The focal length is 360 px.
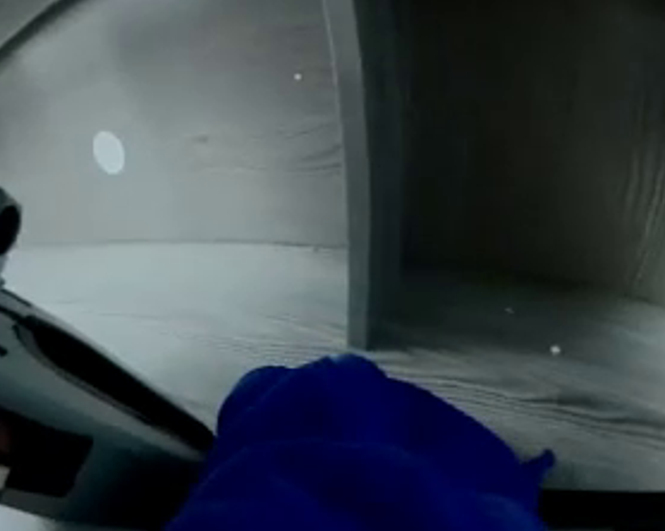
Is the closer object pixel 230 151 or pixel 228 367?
pixel 228 367

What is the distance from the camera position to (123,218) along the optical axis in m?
0.398

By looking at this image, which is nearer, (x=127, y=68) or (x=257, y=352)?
(x=257, y=352)

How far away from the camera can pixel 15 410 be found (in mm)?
50

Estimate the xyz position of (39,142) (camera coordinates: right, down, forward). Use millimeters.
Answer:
(-354, -186, 375)

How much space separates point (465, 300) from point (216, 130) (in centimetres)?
24.5

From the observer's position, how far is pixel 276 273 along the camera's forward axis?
0.297 m

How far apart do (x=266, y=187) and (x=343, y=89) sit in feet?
0.632

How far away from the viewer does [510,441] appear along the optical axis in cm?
15.4

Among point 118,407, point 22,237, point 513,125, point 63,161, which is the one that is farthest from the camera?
point 22,237

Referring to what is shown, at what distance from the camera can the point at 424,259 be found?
0.307 m

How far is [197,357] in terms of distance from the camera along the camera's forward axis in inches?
8.03

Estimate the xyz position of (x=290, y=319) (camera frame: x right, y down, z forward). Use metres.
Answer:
(-0.026, 0.034, 0.237)

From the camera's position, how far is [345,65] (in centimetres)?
14.5

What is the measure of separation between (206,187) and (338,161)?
0.439ft

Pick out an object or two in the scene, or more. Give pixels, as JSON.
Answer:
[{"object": "blue cloth", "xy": [364, 477]}]

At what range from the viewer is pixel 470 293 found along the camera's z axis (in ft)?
0.864

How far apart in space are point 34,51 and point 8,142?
6.26 inches
